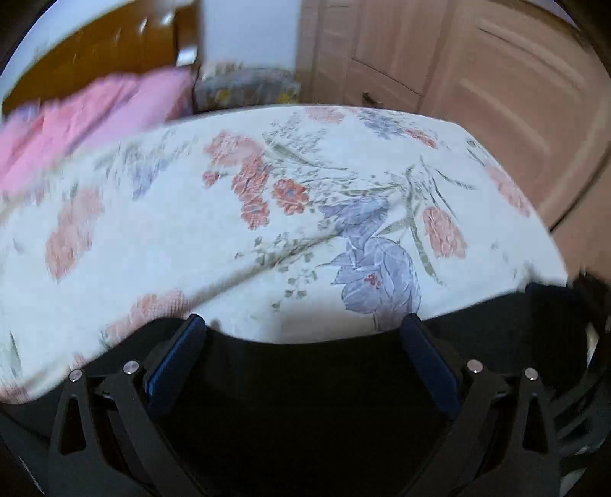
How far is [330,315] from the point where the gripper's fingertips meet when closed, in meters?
0.016

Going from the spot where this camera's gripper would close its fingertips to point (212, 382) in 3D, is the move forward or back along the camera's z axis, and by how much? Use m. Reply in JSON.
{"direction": "back", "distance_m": 0.027}

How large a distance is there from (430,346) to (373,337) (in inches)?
1.69

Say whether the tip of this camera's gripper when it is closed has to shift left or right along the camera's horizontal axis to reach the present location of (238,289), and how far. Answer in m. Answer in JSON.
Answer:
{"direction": "left", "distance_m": 0.039}

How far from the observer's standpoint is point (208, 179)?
184 mm

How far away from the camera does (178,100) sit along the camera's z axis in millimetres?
708

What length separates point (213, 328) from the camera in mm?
122

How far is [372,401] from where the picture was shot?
0.337 feet

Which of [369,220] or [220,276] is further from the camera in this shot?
[369,220]

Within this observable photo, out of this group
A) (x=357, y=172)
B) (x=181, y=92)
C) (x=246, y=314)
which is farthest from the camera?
(x=181, y=92)

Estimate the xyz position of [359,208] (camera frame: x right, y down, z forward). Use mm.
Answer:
(43, -34, 180)

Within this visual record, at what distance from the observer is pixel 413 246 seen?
0.547ft

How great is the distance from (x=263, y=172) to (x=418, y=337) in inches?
6.70

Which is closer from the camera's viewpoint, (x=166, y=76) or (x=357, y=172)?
(x=357, y=172)

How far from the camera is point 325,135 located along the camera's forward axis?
0.768 ft

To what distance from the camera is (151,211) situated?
0.162 meters

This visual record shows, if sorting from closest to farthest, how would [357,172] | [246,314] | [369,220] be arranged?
[246,314] < [369,220] < [357,172]

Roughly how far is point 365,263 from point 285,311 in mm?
62

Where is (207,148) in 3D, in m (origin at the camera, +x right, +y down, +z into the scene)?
(-0.098, -0.105, 0.208)

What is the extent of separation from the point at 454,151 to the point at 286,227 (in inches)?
11.15

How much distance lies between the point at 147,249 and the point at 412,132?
1.106 feet

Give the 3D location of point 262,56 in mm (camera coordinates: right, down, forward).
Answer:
(-267, -1267, 1122)

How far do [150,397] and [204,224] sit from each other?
0.126 meters

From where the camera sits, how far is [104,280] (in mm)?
126

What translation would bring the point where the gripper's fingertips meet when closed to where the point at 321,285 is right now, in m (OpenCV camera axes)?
(0.011, -0.015, 0.013)

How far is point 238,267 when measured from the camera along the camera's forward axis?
0.472 ft

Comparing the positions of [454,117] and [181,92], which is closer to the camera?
[454,117]
